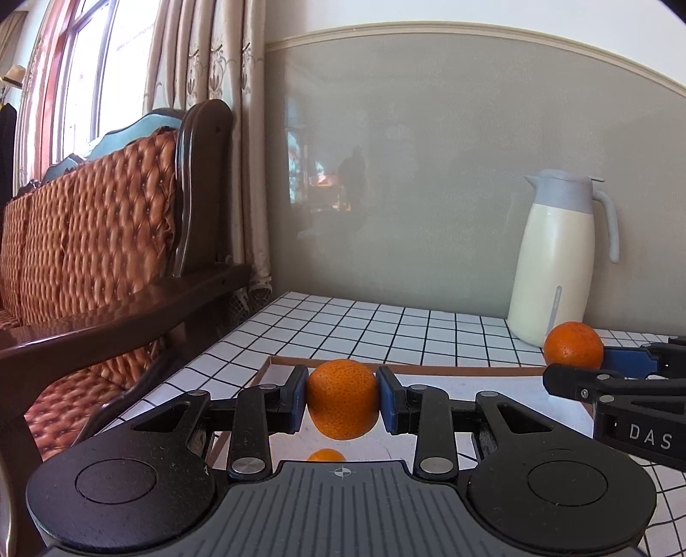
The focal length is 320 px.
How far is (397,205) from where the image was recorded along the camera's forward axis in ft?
1.907

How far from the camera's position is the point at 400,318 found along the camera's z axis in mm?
545

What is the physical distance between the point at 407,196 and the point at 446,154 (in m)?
0.109

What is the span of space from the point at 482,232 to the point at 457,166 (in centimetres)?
13.1

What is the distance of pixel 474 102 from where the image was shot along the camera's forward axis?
18.64 inches

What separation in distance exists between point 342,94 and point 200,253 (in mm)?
412

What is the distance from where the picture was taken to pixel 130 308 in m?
0.380

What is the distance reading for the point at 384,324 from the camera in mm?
525

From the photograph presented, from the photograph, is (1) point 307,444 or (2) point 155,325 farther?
(2) point 155,325

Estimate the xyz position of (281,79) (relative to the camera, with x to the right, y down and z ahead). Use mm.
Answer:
(-130, -460, 563)

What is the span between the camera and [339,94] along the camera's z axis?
54.3cm

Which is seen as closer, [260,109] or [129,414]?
[129,414]

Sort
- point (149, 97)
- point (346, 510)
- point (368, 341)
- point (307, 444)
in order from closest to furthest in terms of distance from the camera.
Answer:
point (346, 510), point (307, 444), point (368, 341), point (149, 97)

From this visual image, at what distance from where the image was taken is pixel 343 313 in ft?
1.853

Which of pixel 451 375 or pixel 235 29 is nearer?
pixel 451 375

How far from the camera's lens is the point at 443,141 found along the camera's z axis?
51.8 cm

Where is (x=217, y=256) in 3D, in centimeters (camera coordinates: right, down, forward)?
(-27.3, -8.5, 65.8)

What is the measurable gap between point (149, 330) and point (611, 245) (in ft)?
2.285

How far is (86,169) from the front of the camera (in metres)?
0.602

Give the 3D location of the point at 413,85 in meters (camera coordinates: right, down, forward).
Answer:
(0.131, -0.395, 0.497)

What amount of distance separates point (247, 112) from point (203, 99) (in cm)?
12.1

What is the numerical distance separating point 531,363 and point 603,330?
10.04 inches

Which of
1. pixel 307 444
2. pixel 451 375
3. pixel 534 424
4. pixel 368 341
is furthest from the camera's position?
pixel 368 341
